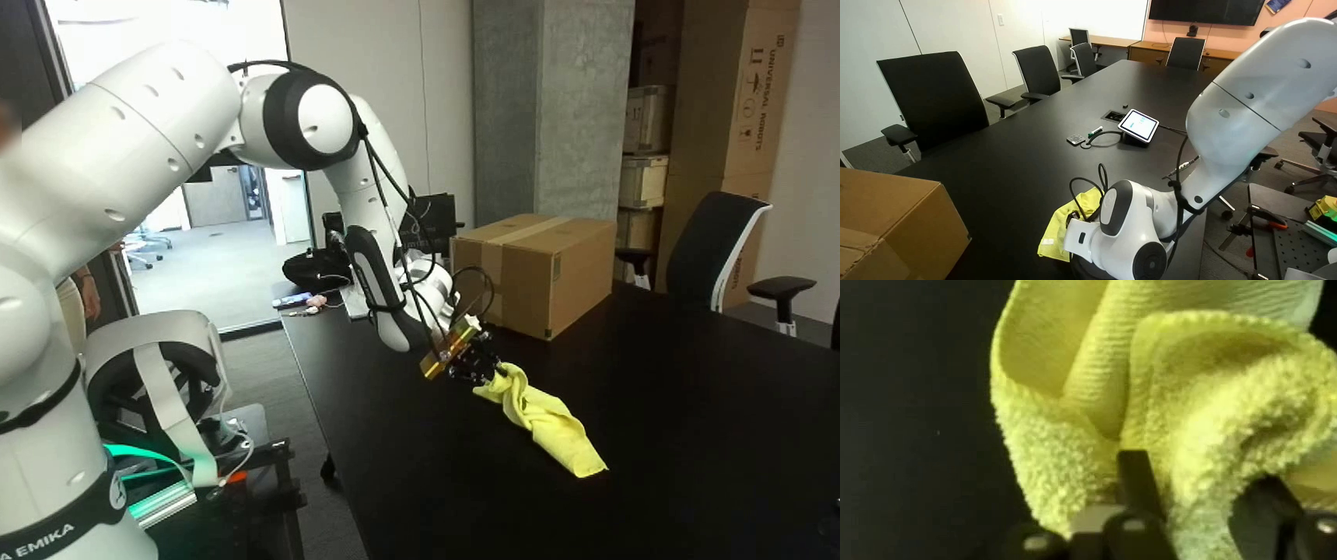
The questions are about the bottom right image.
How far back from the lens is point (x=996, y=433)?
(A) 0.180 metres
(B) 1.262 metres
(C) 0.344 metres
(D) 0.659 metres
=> (C) 0.344 metres
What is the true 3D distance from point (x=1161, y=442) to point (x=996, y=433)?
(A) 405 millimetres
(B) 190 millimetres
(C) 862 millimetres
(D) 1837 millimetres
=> (B) 190 millimetres
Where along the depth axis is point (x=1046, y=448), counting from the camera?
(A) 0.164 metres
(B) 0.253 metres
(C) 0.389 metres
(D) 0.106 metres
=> (A) 0.164 metres
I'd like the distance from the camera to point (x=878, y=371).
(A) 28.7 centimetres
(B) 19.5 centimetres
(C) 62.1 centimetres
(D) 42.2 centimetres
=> (D) 42.2 centimetres
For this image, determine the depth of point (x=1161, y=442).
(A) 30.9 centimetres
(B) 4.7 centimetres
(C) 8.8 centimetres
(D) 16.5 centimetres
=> (D) 16.5 centimetres
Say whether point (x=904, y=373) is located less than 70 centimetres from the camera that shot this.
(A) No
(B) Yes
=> (B) Yes
